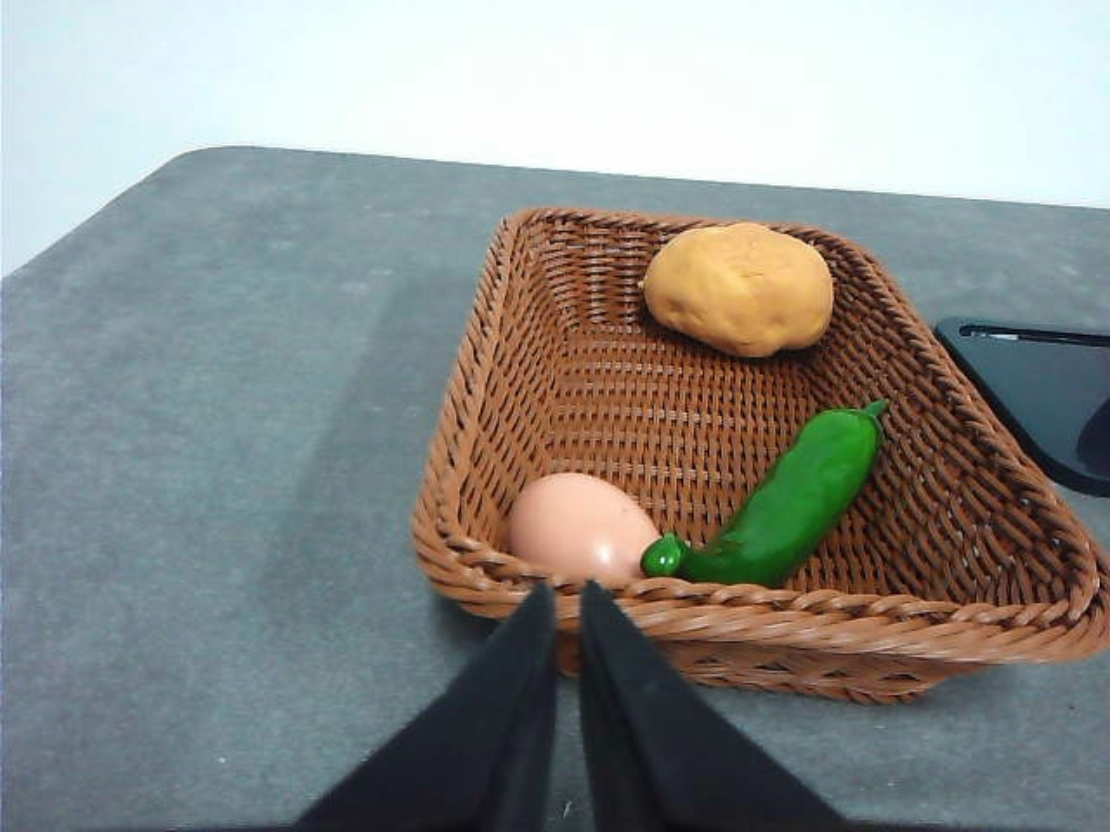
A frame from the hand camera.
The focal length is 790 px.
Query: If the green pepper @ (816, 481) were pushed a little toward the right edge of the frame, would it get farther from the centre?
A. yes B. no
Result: A
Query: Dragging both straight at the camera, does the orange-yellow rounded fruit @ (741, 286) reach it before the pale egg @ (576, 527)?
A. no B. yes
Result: A
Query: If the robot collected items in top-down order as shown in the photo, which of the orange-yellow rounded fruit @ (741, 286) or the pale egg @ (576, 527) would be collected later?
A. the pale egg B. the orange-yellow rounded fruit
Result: A
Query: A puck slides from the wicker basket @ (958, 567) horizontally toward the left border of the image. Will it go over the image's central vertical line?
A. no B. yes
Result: B
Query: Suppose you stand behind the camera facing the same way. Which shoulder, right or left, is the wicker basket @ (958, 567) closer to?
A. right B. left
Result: A
